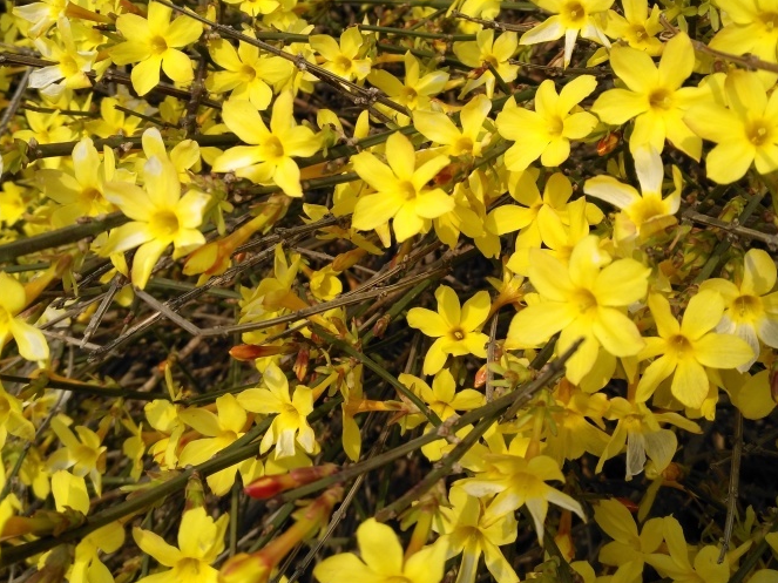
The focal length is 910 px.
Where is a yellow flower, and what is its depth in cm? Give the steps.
Location: (582, 306)
Opposite edges: (508, 346), (648, 270)
Apparent size = sqrt((648 - 508)^2 + (346 - 270)^2) = 159 px
True size: about 3.0 cm
Depth = focal length * true size / apparent size = 910 * 3.0 / 159 = 17.2 cm
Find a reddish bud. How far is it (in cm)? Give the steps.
Location: (288, 481)
Opposite edges: (244, 493), (337, 467)
Apparent size = sqrt((337 - 244)^2 + (493 - 467)^2) = 97 px
True size: about 1.7 cm
Depth = focal length * true size / apparent size = 910 * 1.7 / 97 = 15.9 cm
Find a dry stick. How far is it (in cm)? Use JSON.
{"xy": [212, 25], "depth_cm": 21.5}
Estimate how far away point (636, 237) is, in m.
0.173
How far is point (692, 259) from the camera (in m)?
0.200
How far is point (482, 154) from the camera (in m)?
0.203
